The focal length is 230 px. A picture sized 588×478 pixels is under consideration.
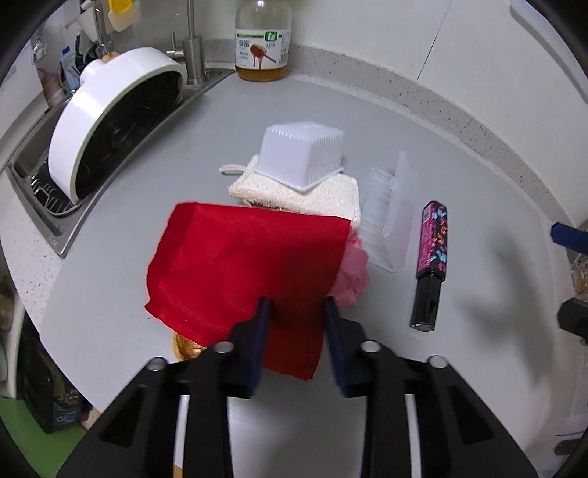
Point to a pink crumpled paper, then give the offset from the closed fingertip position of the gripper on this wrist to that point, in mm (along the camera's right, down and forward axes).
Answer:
(353, 272), offset (34, -20, 1)

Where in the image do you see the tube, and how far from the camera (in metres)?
(432, 257), 0.167 metres

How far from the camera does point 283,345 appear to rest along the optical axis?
11.4cm

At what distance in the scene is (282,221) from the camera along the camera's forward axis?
0.13 meters

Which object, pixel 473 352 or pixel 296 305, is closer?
pixel 296 305

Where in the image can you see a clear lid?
[390, 217]

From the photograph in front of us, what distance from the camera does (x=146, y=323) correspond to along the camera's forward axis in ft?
0.45

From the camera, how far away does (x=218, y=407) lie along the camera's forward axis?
4.8 cm

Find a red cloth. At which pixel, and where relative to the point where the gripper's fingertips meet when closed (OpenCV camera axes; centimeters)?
(243, 272), offset (-3.1, -2.1, -0.4)

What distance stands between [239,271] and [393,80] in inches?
15.29

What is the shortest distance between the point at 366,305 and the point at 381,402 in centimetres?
12.0

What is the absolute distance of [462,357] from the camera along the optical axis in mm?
152

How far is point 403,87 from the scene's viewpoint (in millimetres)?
281

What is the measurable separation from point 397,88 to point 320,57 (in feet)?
0.47

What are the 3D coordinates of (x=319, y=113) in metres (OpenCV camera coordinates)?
(0.030, -0.180, 0.263)

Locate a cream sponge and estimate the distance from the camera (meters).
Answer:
[320, 199], 0.167 meters

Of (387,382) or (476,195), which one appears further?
(476,195)

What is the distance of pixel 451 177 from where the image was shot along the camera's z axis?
251mm

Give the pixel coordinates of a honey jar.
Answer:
(263, 40)

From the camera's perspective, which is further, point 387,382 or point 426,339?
point 426,339

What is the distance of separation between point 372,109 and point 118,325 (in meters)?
0.42

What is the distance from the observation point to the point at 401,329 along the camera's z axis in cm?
16.0

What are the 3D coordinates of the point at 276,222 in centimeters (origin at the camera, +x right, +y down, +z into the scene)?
(-1.1, -1.5, 12.7)
